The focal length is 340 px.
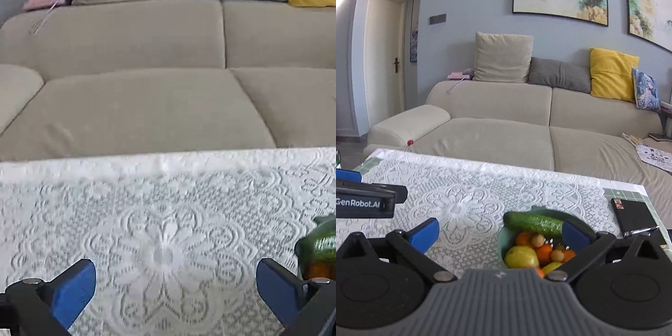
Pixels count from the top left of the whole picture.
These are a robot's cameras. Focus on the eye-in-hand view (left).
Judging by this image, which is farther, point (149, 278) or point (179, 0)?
point (179, 0)

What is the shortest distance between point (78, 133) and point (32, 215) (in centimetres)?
31.1

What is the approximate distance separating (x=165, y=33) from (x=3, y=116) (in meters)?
0.695

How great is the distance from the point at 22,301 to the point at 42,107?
0.979m

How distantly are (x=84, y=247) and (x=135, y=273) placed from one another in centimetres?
9.6

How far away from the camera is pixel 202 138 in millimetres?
786

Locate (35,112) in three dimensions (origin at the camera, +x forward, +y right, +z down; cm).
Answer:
(95.5, -39.2, -16.7)

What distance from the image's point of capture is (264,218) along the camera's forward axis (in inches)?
20.80

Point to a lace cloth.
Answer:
(155, 235)

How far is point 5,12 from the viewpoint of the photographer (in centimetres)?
138.7

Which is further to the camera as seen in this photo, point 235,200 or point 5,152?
point 5,152

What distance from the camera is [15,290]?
9.3cm

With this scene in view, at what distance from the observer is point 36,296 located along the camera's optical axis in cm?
9.0

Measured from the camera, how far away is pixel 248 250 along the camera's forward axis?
0.469 meters

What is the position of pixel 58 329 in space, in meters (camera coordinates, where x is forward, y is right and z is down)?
(0.073, -0.027, 0.039)

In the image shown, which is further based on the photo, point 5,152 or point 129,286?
point 5,152

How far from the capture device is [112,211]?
560mm

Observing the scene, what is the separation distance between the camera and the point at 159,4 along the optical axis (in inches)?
50.55
